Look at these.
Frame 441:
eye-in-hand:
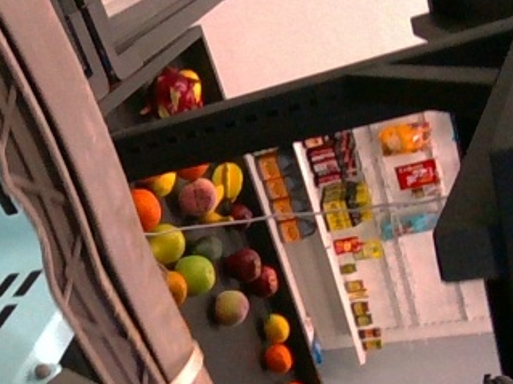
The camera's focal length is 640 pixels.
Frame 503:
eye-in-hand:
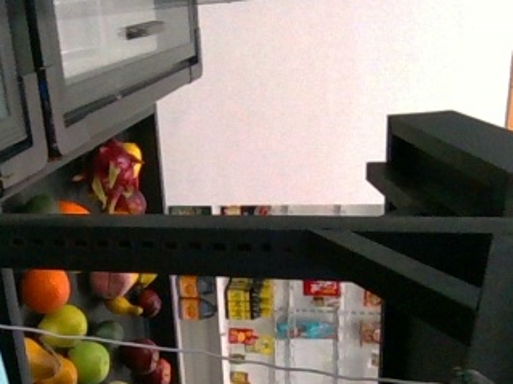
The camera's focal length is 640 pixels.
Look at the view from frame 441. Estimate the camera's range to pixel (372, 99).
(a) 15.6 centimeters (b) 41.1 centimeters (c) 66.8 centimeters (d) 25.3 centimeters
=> c
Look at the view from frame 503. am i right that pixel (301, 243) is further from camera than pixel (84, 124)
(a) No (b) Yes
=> a
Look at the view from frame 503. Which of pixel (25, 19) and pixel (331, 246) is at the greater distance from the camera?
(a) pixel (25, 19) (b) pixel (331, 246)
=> a
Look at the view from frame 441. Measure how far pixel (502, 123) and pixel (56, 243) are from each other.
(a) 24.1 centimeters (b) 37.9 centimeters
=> a
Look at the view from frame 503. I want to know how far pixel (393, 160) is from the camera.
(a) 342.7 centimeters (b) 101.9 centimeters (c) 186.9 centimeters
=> b
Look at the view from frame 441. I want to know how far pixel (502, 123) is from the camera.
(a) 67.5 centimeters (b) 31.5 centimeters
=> b
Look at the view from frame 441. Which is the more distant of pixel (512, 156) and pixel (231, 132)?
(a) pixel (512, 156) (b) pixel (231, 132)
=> b
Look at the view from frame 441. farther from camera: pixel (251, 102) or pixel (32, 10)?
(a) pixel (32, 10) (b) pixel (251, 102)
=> b
